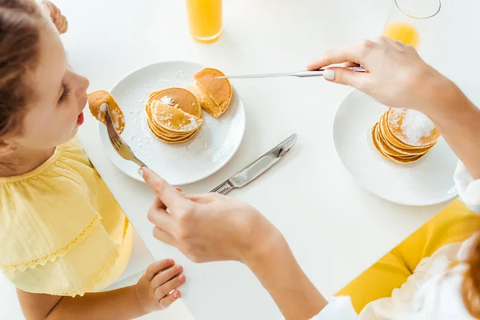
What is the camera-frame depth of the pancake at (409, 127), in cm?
83.8
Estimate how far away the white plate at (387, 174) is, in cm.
88.5
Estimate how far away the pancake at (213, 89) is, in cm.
91.3
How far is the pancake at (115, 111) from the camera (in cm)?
87.7
